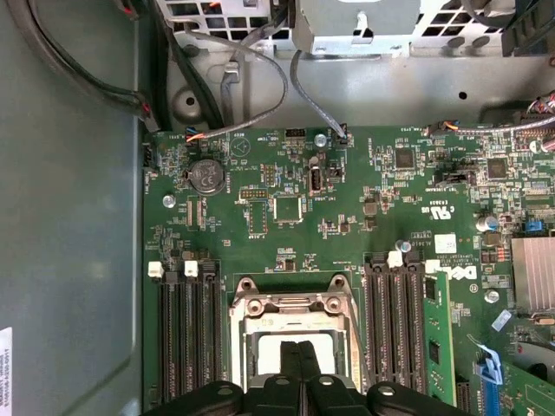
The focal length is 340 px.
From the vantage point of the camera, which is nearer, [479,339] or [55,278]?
[55,278]

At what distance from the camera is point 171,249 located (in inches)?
8.37

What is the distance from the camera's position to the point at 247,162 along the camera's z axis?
0.712 ft

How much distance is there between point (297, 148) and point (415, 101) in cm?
9.2

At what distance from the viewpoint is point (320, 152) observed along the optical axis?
8.56 inches

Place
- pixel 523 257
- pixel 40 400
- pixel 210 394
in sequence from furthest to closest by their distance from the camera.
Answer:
pixel 523 257, pixel 40 400, pixel 210 394

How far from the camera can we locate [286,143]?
218 millimetres

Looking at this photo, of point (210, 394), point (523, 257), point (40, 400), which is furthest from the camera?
point (523, 257)

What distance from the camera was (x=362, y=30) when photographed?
0.450 feet

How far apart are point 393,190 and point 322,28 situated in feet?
0.372

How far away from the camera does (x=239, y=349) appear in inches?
8.10

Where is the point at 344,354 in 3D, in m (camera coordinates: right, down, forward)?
(0.040, 0.085, 0.204)

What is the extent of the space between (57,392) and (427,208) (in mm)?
210

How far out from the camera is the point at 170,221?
0.702 ft

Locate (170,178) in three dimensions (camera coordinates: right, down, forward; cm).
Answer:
(-6.8, -2.2, 21.6)

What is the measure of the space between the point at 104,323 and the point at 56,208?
0.066 m

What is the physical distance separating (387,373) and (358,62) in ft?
0.668

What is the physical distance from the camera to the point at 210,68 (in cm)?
24.1

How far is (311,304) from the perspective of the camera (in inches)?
8.13

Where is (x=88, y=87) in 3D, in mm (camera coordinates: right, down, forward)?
(-79, -52, 141)

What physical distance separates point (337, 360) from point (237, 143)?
0.148 metres

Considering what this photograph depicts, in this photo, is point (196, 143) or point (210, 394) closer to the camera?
point (210, 394)
